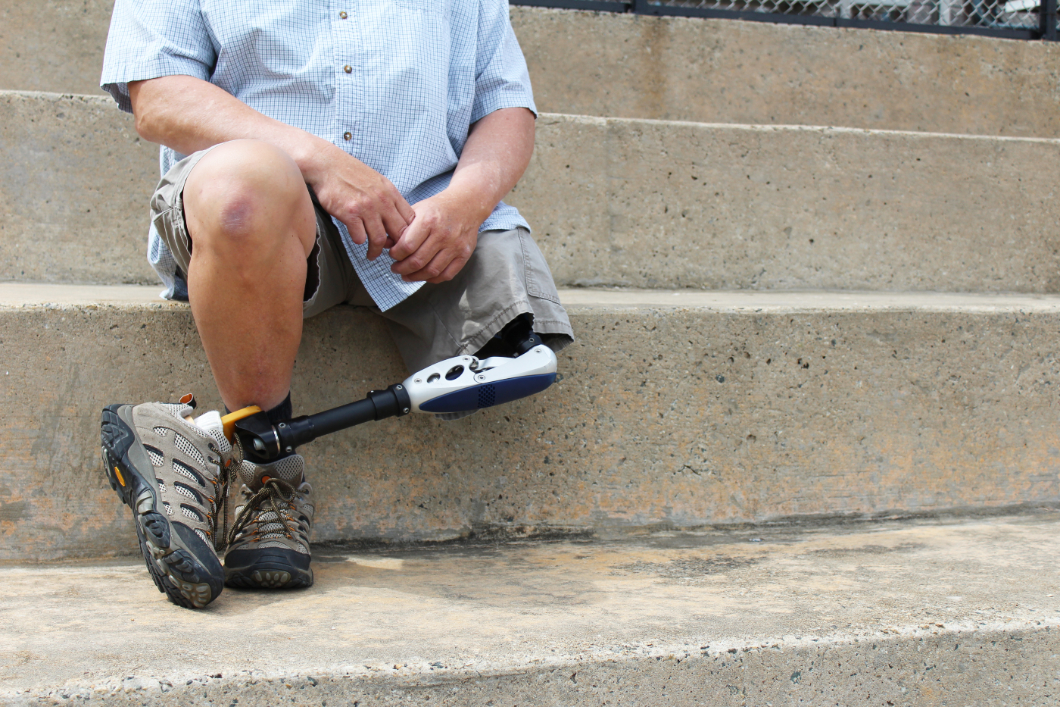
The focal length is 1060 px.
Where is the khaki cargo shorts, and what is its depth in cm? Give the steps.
Pixel: (427, 309)
Edges: (154, 220), (570, 328)
Size in the image = sqrt((570 - 154)^2 + (328 - 220)^2) = 430 px
Physical size: about 59.4 cm
Depth = focal length * physical size / size in the image = 1060 * 59.4 / 430 = 146.4 cm
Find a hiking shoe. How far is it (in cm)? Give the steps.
Pixel: (169, 494)
Edges: (143, 405), (203, 606)
Size in the image = sqrt((203 - 143)^2 + (606 - 405)^2) = 210 px
Physical size: about 24.9 cm
Depth = focal length * physical size / size in the image = 1060 * 24.9 / 210 = 125.7 cm
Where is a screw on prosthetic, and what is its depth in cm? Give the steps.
Pixel: (416, 392)
Edges: (228, 436), (553, 354)
Size in the image = sqrt((553 - 228)^2 + (436 - 354)^2) = 335 px
Physical size: about 43.8 cm
Depth = focal length * physical size / size in the image = 1060 * 43.8 / 335 = 138.6 cm
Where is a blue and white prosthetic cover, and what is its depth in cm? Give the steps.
Pixel: (480, 381)
Edges: (408, 394), (556, 367)
Size in the image = sqrt((556 - 408)^2 + (394 - 367)^2) = 150 px
Physical size: about 19.7 cm
Depth = focal length * physical size / size in the image = 1060 * 19.7 / 150 = 139.2 cm
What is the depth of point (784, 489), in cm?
166.3
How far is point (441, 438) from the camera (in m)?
1.583
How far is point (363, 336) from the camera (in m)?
1.583
